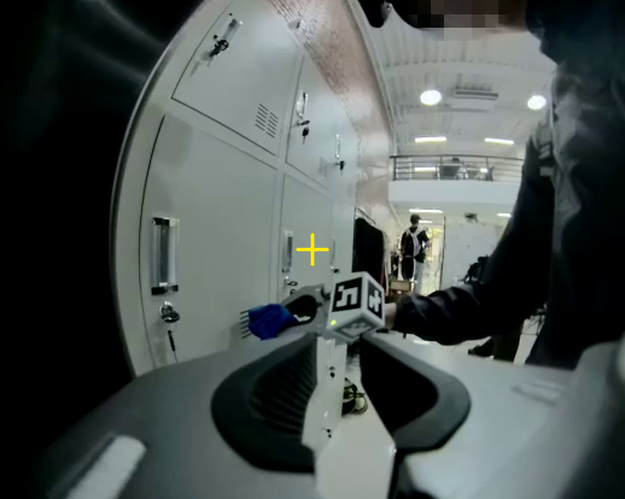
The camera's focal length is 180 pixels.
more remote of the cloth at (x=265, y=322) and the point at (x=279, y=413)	cloth at (x=265, y=322)
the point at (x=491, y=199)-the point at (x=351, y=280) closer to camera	point at (x=351, y=280)
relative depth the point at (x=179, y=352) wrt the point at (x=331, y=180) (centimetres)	-40.9
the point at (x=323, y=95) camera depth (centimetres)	55.7
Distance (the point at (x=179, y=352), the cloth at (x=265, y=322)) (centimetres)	15.5
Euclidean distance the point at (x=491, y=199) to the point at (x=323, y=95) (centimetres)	430.9
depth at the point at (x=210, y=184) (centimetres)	28.5
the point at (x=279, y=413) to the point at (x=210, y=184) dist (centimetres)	32.7
